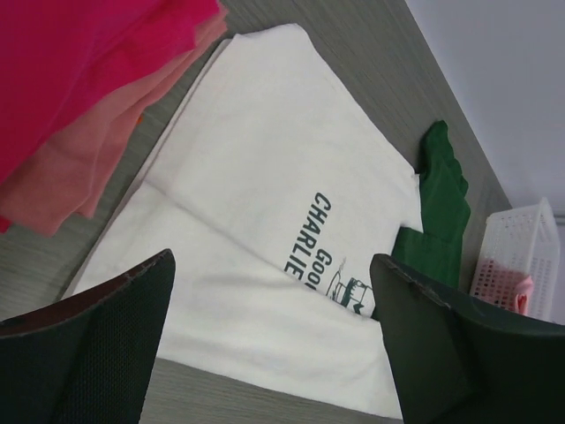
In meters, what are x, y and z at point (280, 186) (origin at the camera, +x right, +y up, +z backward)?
(-0.003, 0.029, -0.374)

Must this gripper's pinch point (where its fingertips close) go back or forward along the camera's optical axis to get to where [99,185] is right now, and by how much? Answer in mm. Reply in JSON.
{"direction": "forward", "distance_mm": 76}

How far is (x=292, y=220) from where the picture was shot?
0.389 metres

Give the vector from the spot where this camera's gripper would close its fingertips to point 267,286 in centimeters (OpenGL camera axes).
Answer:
(-1.4, -5.9, -22.0)

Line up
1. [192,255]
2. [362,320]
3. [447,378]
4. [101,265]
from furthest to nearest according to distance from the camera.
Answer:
[362,320]
[192,255]
[101,265]
[447,378]

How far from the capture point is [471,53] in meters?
0.564

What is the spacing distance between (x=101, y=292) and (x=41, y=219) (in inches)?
4.77

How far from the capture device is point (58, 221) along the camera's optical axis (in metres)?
0.190

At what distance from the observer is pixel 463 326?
0.245ft

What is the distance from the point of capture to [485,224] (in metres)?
0.770

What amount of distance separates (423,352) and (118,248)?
0.795ft

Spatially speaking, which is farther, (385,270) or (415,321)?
(385,270)

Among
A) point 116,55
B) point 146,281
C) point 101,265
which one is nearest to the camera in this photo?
point 146,281

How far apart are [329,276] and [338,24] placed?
0.311 m

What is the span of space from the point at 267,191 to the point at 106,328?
0.926ft

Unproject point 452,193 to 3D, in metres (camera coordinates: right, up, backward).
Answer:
(0.309, 0.037, -0.631)

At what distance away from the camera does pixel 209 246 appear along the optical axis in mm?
322

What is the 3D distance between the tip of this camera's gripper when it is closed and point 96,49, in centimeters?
14.5

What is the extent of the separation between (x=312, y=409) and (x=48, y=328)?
0.433 meters

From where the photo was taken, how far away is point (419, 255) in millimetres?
575

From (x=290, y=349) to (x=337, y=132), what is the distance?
26.5 centimetres

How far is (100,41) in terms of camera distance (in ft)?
0.586

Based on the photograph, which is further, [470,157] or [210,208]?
[470,157]

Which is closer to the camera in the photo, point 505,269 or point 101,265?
point 101,265

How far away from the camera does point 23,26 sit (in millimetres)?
147

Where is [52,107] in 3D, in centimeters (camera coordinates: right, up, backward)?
(-10.7, 4.9, -15.9)

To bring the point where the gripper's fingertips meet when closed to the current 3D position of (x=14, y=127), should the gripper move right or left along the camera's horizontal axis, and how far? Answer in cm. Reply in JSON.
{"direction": "left", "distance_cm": 11.6}
